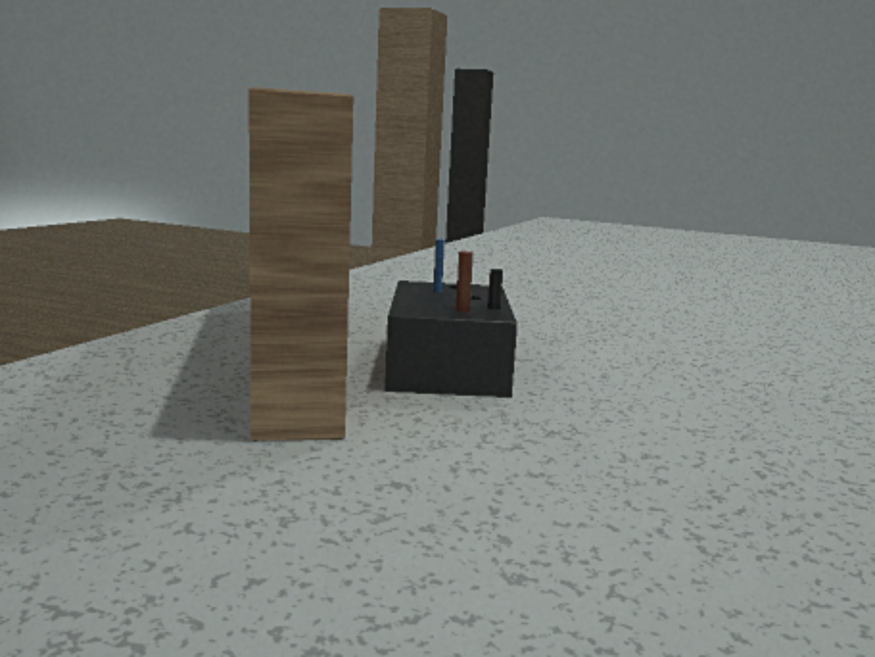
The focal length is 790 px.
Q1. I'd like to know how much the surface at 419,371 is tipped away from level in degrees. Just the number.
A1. 90

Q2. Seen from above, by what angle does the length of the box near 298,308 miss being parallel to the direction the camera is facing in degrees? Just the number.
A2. 11

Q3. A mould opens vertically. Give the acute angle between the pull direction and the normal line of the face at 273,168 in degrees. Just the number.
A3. 90

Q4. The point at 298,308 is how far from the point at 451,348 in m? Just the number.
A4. 0.081

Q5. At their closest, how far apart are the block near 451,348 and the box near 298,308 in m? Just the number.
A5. 0.019

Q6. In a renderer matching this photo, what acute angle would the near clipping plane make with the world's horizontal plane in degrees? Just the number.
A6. 76

